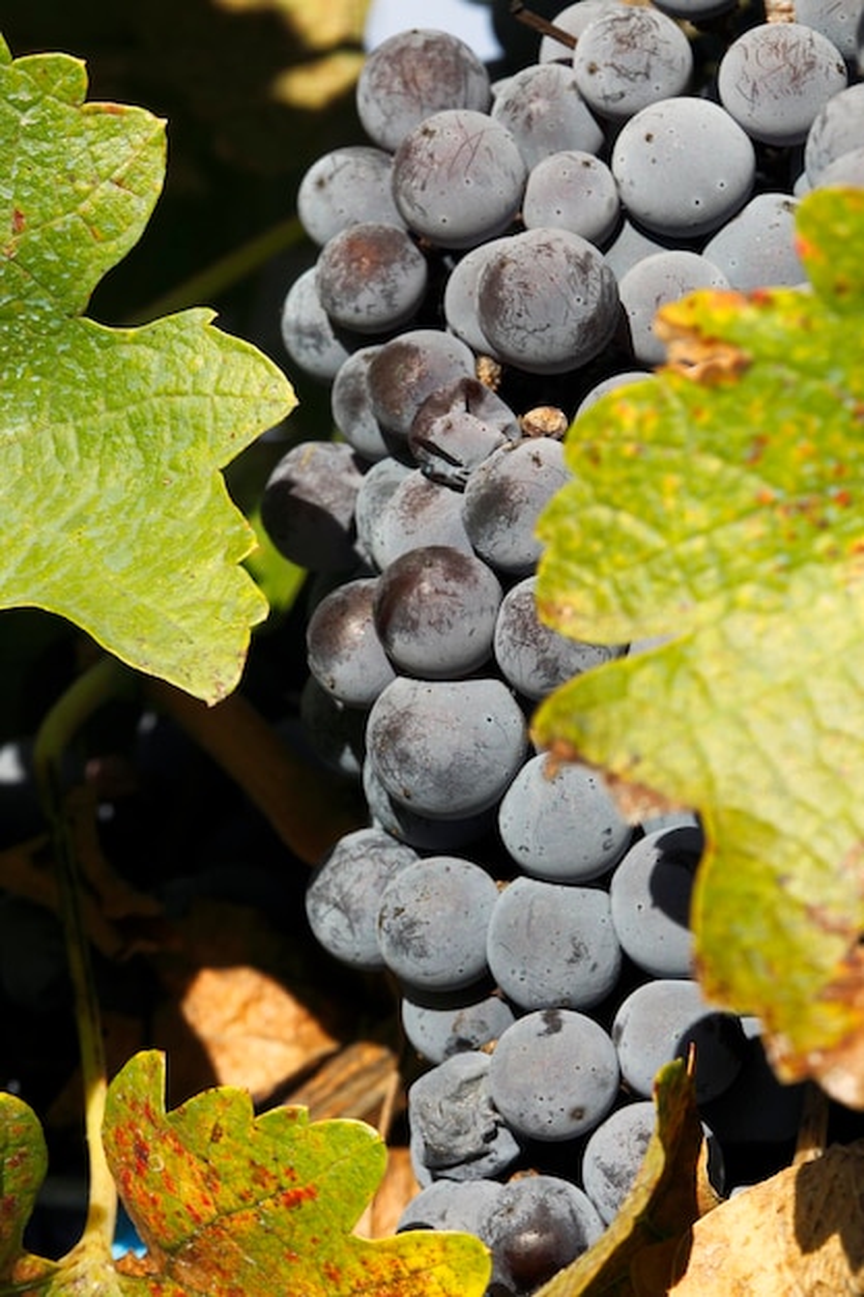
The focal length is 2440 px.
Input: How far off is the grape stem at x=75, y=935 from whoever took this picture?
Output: 26.6 cm
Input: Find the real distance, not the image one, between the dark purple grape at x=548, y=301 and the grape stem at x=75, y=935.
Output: 9.1 cm
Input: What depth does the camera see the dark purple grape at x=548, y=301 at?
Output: 22.4 cm
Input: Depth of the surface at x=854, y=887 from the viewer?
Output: 19.0 cm
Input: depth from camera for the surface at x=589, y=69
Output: 23.9 cm
